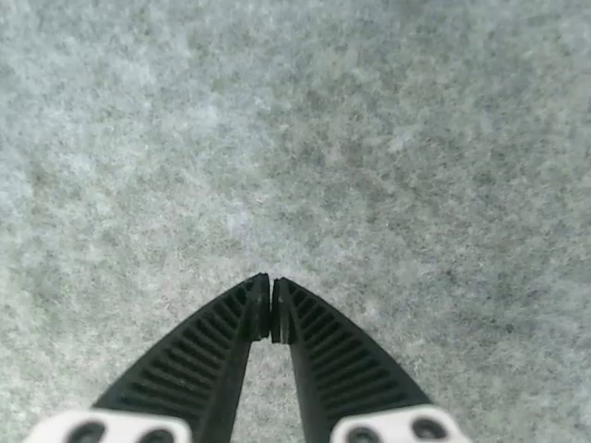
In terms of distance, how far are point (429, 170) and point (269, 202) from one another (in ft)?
0.181

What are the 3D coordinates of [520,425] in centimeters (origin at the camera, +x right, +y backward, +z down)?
(8.8, -16.1, 8.0)

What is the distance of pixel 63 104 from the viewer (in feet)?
0.459

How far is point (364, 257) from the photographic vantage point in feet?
0.486

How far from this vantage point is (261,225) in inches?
5.78

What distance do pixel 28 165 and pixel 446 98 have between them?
14.2 centimetres

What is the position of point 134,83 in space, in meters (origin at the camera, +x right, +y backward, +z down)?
(-0.051, -0.137, -0.044)

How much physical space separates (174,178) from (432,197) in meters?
0.088

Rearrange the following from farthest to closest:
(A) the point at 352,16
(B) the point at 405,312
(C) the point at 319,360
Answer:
(B) the point at 405,312, (A) the point at 352,16, (C) the point at 319,360

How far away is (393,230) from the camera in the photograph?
0.145 metres

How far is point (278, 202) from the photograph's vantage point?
145 millimetres

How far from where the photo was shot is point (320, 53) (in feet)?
0.436

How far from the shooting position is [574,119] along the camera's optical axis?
0.135m

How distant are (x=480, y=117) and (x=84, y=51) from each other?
129 millimetres

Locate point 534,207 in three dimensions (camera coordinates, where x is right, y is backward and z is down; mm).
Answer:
(82, -142, -4)

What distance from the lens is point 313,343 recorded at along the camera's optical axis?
102mm

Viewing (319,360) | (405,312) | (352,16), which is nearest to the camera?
(319,360)

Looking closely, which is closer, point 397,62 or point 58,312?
point 397,62

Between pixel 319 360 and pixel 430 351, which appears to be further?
pixel 430 351

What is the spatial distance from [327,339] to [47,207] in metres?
0.111

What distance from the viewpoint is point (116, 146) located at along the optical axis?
0.467 feet
